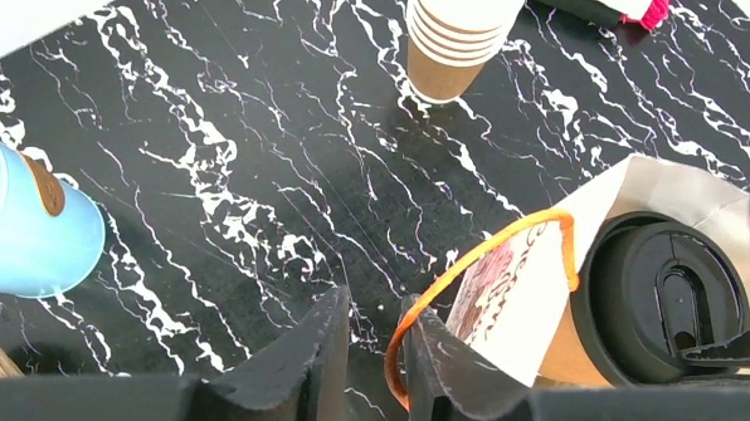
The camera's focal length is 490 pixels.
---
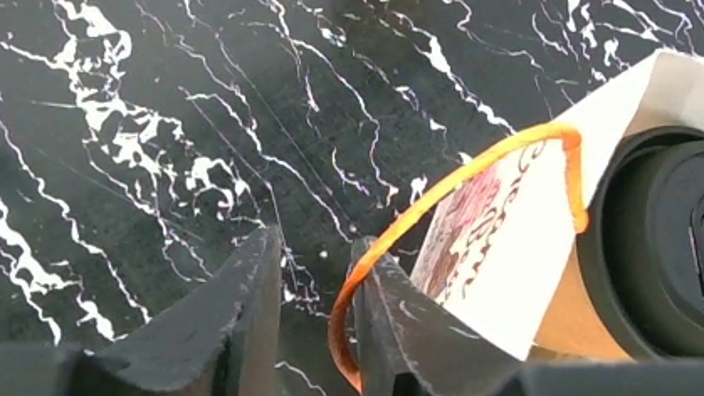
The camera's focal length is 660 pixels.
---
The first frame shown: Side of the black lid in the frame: right.
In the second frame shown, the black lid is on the right.
